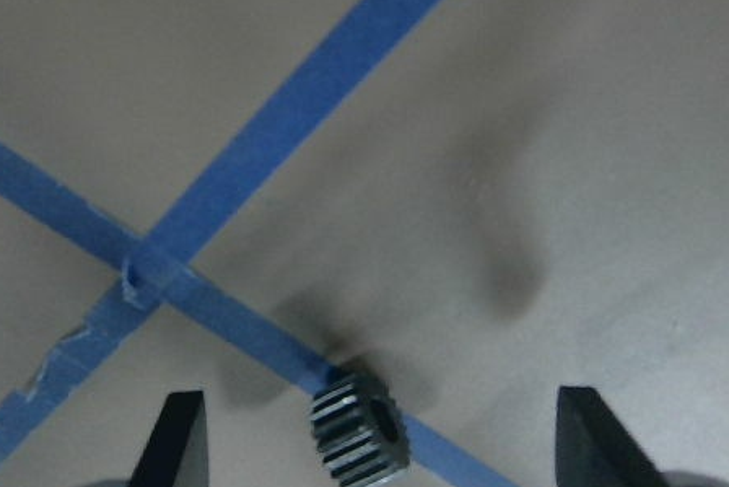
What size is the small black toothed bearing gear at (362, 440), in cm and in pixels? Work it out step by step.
Actual size ≈ 2.1 cm
Opposite edges: (334, 383), (384, 482)
Apparent size = √((384 − 334)² + (482 − 383)²) = 111 px
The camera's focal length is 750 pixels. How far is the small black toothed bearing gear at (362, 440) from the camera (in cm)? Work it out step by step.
Distance from the camera = focal length × actual size ÷ apparent size = 750 × 2.1 ÷ 111 = 14.2 cm
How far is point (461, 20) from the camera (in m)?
0.125
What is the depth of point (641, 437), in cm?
17.1
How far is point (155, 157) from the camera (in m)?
0.138
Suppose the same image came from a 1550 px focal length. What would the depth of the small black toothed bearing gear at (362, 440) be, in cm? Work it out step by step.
Distance from the camera = focal length × actual size ÷ apparent size = 1550 × 2.1 ÷ 111 = 29.3 cm
